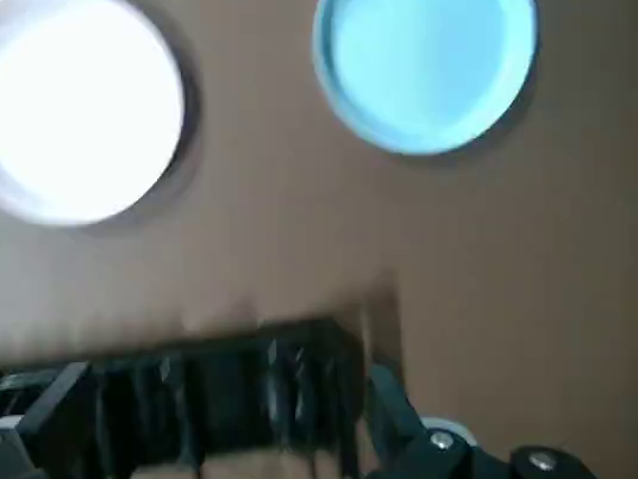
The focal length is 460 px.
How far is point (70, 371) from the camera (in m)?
0.13
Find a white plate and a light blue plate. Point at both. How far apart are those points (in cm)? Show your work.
White plate: at (62, 104), depth ≈ 37.7 cm
Light blue plate: at (425, 32), depth ≈ 38.7 cm
Offset across the image ≈ 30.9 cm
Depth offset = 38.7 - 37.7 = 1.0 cm
Total distance = sqrt(offset across the image^2 + depth offset^2) = sqrt(30.9^2 + 1.0^2) = 30.9 cm
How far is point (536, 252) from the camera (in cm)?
42.2
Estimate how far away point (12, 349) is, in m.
0.41
